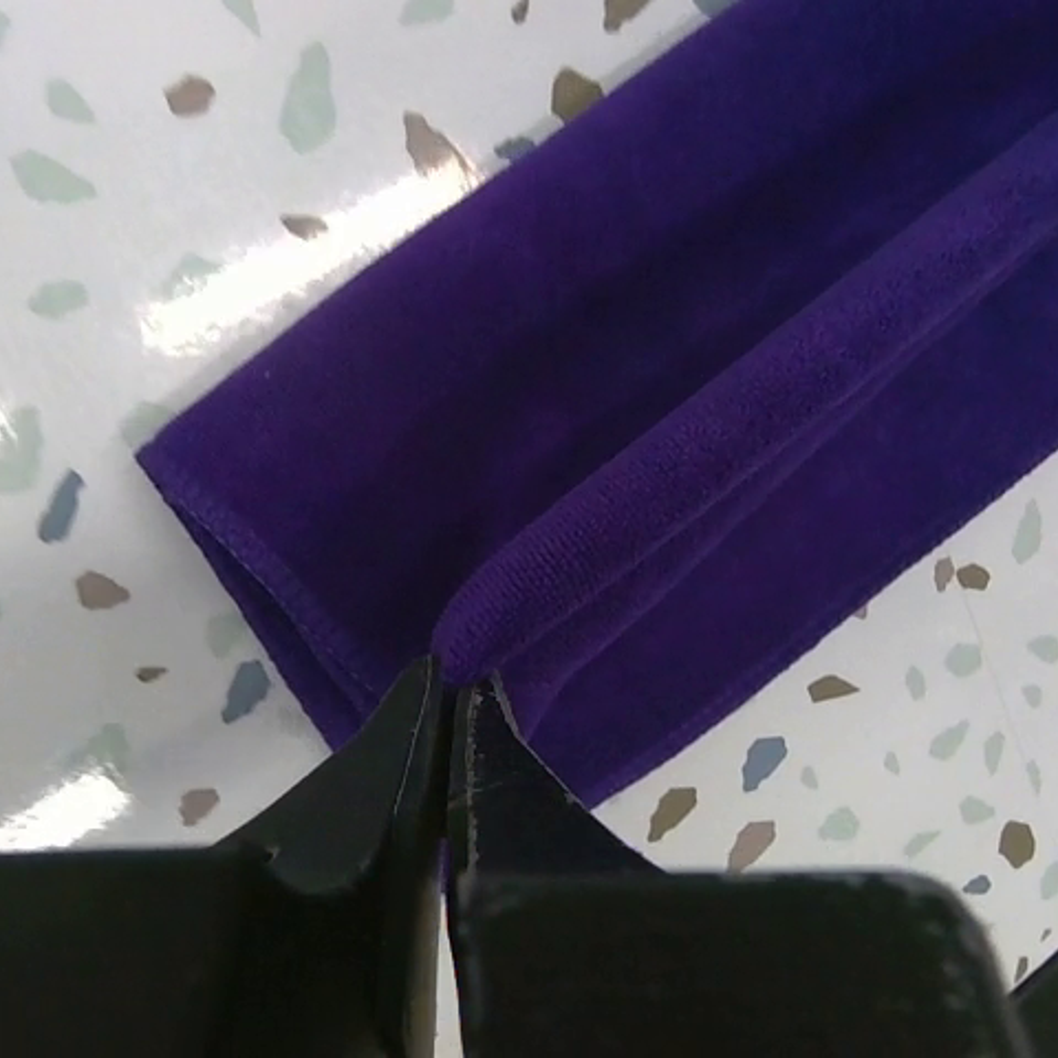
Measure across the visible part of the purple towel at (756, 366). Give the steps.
Physical size ≈ 15.4 cm
Opposite edges: (577, 121), (902, 566)
Size in pixels = √((902 − 577)² + (566 − 121)²) = 551 px
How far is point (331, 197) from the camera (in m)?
0.196
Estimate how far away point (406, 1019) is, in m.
0.069
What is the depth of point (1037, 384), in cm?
26.0
